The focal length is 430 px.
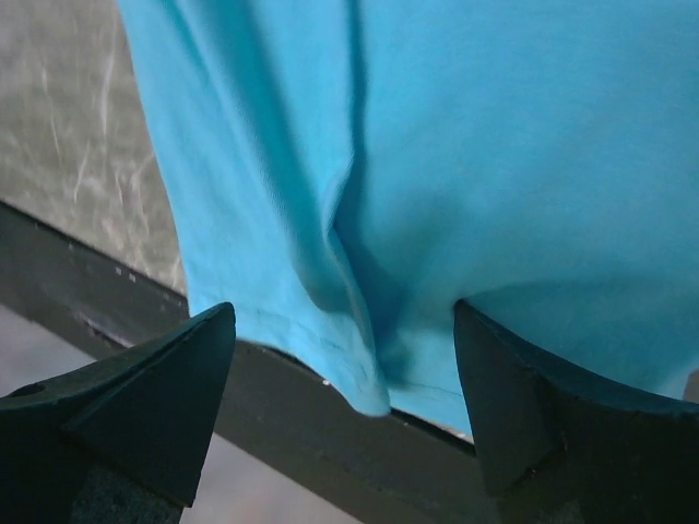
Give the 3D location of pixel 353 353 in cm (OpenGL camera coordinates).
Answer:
(-0.2, -3.8, -17.4)

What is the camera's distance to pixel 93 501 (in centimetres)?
7.3

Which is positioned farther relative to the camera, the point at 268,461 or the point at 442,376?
the point at 268,461

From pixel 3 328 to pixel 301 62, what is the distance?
0.46 m

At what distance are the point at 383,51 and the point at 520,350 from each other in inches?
3.29

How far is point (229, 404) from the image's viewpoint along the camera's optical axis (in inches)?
10.57

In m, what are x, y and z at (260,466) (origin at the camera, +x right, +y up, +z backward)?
(-0.072, -0.152, -0.314)

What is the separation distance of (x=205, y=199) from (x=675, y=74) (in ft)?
0.50

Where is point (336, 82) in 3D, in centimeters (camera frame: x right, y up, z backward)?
(-0.6, 5.1, -12.3)

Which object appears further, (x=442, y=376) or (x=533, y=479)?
(x=442, y=376)

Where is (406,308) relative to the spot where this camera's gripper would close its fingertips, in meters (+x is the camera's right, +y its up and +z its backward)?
(0.023, 0.001, -0.006)

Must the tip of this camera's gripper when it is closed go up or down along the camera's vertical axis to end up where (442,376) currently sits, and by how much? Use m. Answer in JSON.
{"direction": "down", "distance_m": 0.026}

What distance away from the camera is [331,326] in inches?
6.81

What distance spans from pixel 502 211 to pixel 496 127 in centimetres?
2.3

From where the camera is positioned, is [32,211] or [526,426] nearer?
[526,426]

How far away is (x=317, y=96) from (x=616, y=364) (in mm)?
121

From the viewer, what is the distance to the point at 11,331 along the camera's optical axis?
0.41 metres

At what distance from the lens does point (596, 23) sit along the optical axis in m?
0.09

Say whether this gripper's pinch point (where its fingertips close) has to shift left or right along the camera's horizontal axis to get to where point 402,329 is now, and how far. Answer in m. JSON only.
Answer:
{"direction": "right", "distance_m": 0.022}

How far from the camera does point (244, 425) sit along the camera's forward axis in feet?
0.90

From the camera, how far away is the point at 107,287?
267mm

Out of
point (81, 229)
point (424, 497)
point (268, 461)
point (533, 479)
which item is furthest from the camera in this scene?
point (268, 461)

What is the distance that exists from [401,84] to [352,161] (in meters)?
0.03

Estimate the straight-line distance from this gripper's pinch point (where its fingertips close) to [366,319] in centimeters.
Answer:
1.5

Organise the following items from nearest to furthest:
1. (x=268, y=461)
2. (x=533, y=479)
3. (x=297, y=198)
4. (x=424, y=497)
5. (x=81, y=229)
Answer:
1. (x=533, y=479)
2. (x=297, y=198)
3. (x=424, y=497)
4. (x=81, y=229)
5. (x=268, y=461)

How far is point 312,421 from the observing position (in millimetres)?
234

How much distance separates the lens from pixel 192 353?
111 mm
